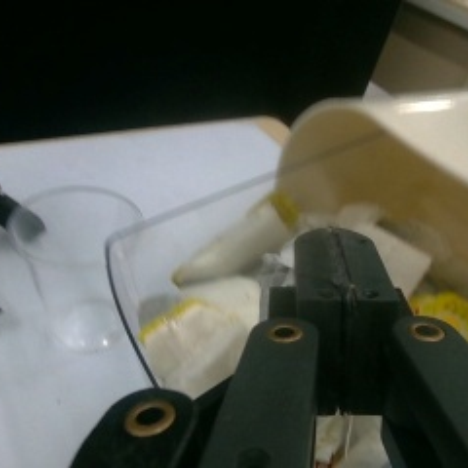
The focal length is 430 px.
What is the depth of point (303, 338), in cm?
6.9
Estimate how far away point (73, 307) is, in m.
0.242
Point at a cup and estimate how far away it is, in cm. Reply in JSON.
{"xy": [65, 221], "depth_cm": 26.5}
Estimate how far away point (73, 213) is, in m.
0.265
